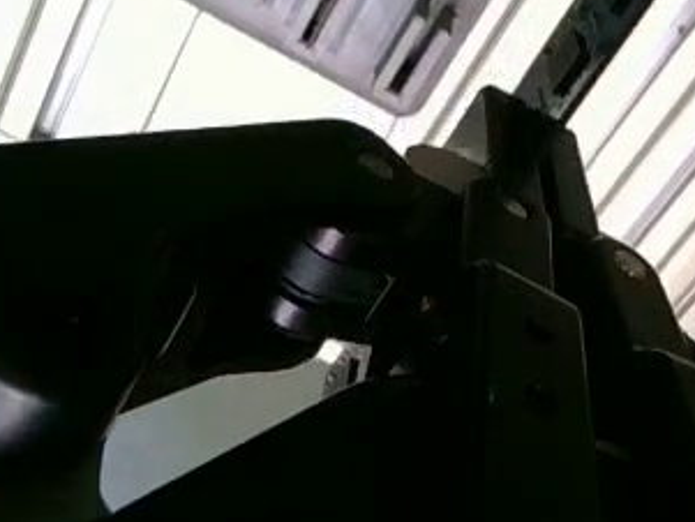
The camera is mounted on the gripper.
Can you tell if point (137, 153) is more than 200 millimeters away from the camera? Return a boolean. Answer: False
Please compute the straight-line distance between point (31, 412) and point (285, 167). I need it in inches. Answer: 1.6 inches.
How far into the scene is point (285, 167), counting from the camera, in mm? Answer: 103 millimeters.
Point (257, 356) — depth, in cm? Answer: 10.5 centimeters.
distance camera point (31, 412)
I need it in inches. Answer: 2.8 inches.
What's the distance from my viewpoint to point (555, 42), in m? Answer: 0.152 meters.
